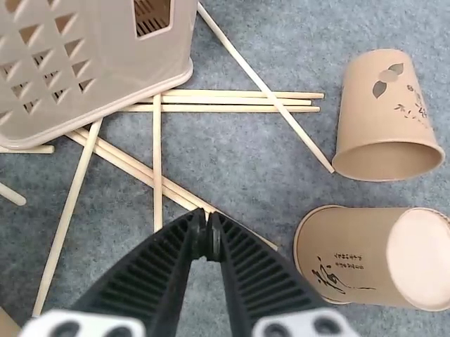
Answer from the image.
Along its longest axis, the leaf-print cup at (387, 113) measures 104 mm.
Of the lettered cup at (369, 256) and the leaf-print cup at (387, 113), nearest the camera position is the lettered cup.
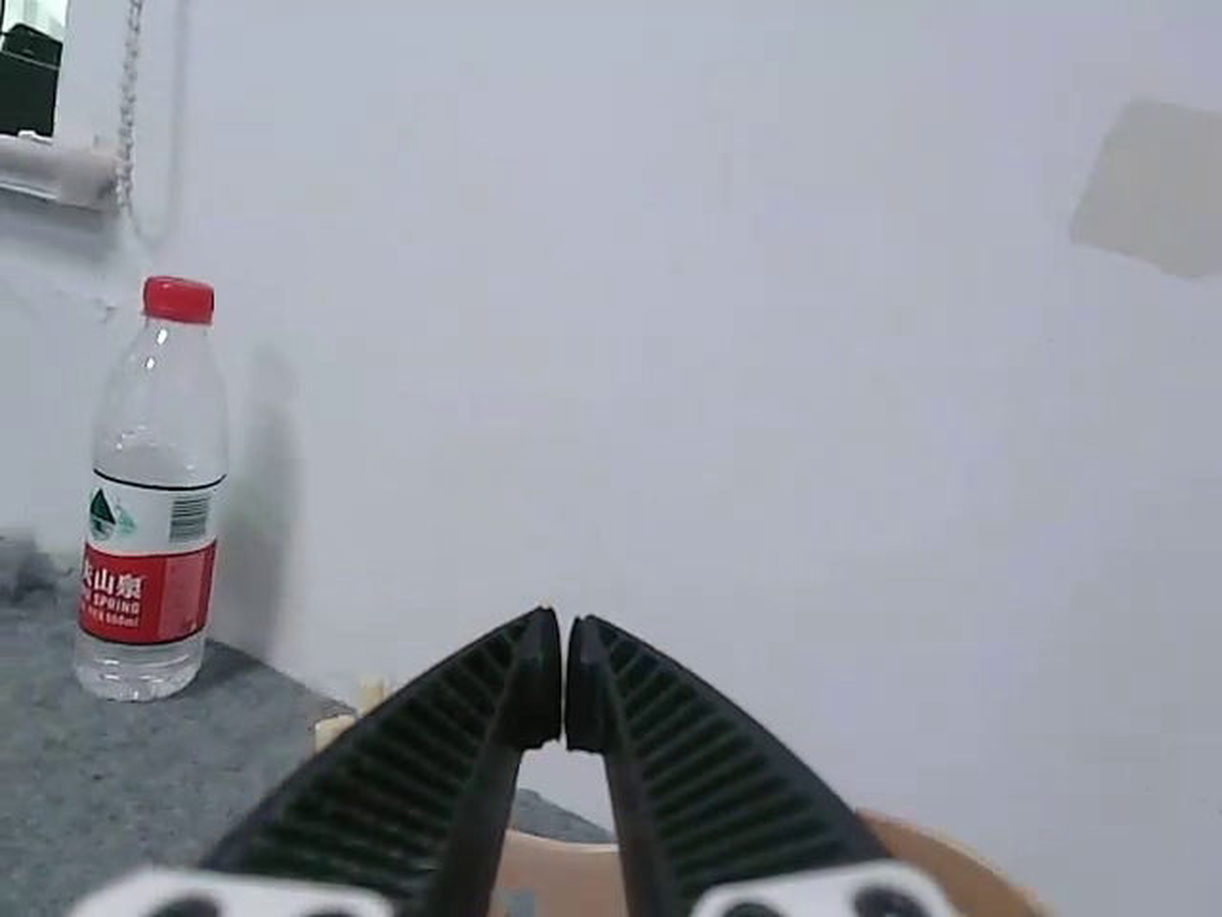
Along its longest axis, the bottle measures 223 mm.
